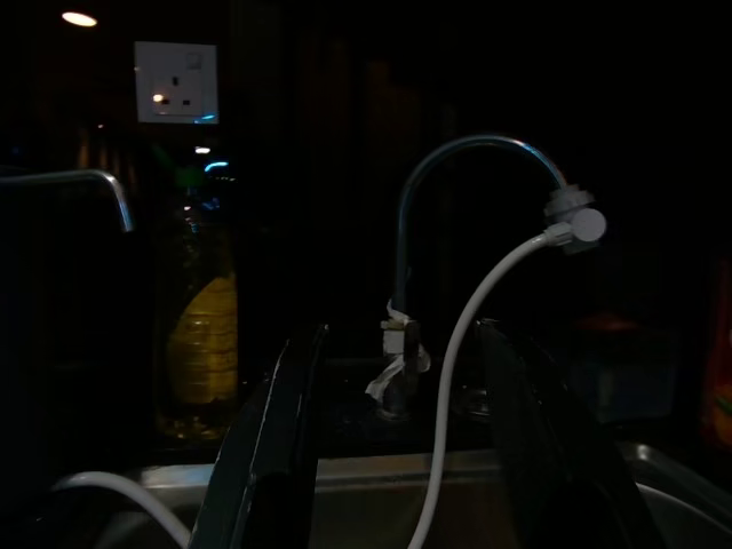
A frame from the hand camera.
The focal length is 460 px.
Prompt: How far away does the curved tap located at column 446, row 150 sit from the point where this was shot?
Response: Seen from the camera, the curved tap located at column 446, row 150 lies at a depth of 432 mm.

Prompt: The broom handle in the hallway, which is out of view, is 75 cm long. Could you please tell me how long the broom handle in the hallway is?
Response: 75 cm

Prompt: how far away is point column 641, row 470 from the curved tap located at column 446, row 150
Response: The estimated distance from point column 641, row 470 to the curved tap located at column 446, row 150 is 362 mm.

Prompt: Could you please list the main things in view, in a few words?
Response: Taps, white hose, bottle, wall socket, metal sink, gripper fingers

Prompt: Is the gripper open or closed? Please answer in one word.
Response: Open

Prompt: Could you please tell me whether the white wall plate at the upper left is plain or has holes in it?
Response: It has holes in it

